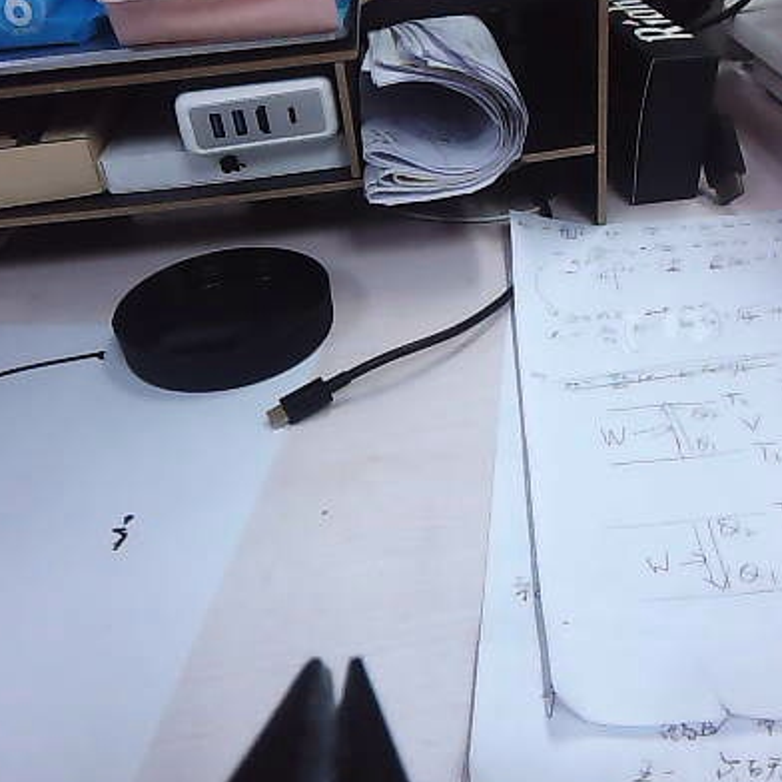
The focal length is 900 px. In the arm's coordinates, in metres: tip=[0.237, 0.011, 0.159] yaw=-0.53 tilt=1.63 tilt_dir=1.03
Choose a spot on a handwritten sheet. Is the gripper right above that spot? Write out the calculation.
Handwritten sheet: pixel (755, 463)
Going straight down, the gripper lands: below the picture
Offset right in the picture ≈ 0.106 m
Offset up in the picture ≈ 0.189 m
Picture right, in the arm's axes = (cos(yaw), sin(yaw)) = (cos(-0.53), sin(-0.53)) = (0.863, -0.506)
Picture up, in the arm's axes = (-sin(yaw), cos(yaw)) = (0.506, 0.863)
Move = offset right × picture right + offset up × picture up = 0.106 × (0.863, -0.506) + 0.189 × (0.506, 0.863) = (0.187, 0.109) m
New position = tip + move = (0.237, 0.011) + (0.187, 0.109) = (0.424, 0.120) m
Length of the move = √(0.187² + 0.109²) = 0.216 m
Lined up (within 0.02 m)? 0.216 ≥ 0.02, so no
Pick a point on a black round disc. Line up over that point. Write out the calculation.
Black round disc: pixel (220, 316)
Going straight down, the gripper lands: below the picture
Offset right in the picture ≈ -0.107 m
Offset up in the picture ≈ 0.312 m
Picture right, in the arm's axes = (cos(yaw), sin(yaw)) = (cos(-0.53), sin(-0.53)) = (0.863, -0.506)
Picture up, in the arm's axes = (-sin(yaw), cos(yaw)) = (0.506, 0.863)
Move = offset right × picture right + offset up × picture up = -0.107 × (0.863, -0.506) + 0.312 × (0.506, 0.863) = (0.066, 0.323) m
New position = tip + move = (0.237, 0.011) + (0.066, 0.323) = (0.303, 0.334) m
Length of the move = √(0.066² + 0.323²) = 0.330 m
Lined up to begin with (within 0.02 m)? 0.330 ≥ 0.02, so no
